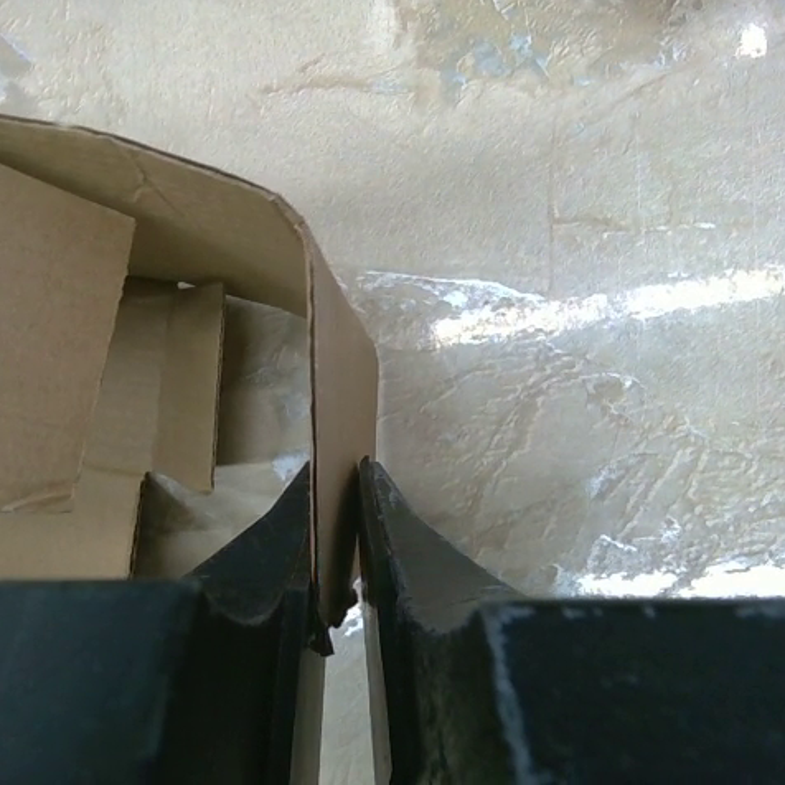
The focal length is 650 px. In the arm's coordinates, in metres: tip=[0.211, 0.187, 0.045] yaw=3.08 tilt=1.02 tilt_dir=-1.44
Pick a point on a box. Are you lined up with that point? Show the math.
Box: at (18, 277)
Where the gripper would land, going straight down: (381, 476)
Error right in the picture ≈ -0.045 m
Error up in the picture ≈ 0.035 m
Picture right, in the arm's axes = (cos(yaw), sin(yaw)) = (cos(3.08), sin(3.08)) = (-0.998, 0.062)
Picture up, in the arm's axes = (-sin(yaw), cos(yaw)) = (-0.062, -0.998)
Move = error right × picture right + error up × picture up = -0.045 × (-0.998, 0.062) + 0.035 × (-0.062, -0.998) = (0.043, -0.038) m
Goal = tip + move = (0.211, 0.187) + (0.043, -0.038) = (0.254, 0.149) m
Distance to move = √(0.043² + (-0.038)²) = 0.057 m
Lined up (within 0.02 m)? 0.057 ≥ 0.02, so no
